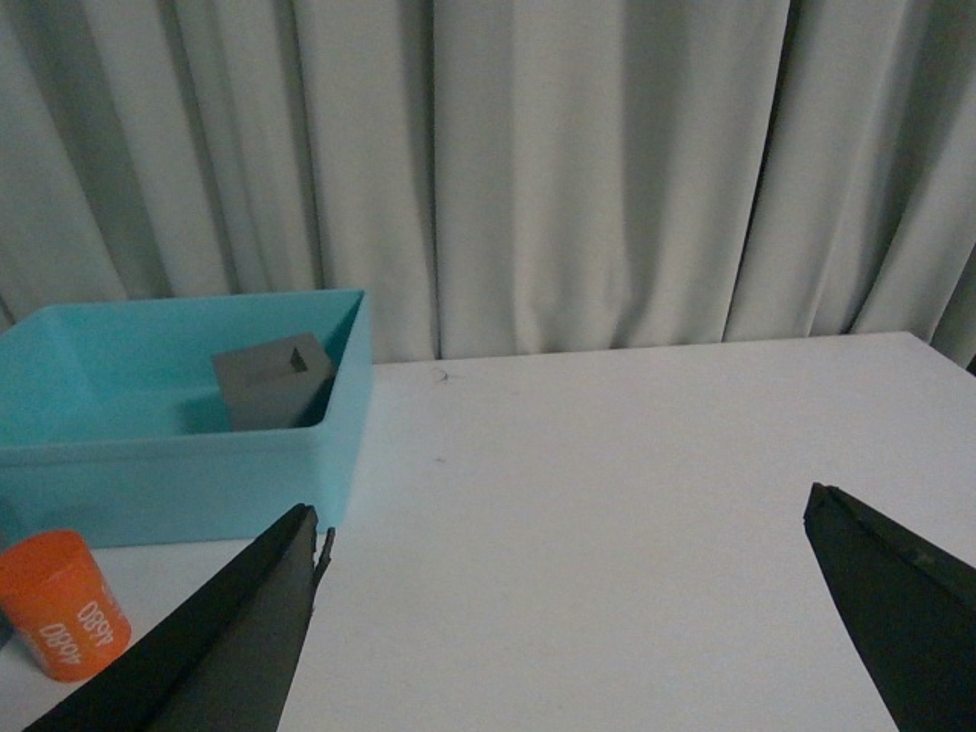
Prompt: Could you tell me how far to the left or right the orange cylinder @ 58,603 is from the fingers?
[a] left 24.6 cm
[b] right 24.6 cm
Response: a

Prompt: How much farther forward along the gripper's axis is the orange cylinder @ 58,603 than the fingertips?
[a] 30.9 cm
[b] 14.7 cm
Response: b

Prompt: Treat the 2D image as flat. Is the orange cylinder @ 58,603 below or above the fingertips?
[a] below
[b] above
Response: a

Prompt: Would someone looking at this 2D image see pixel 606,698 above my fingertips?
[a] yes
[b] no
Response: b

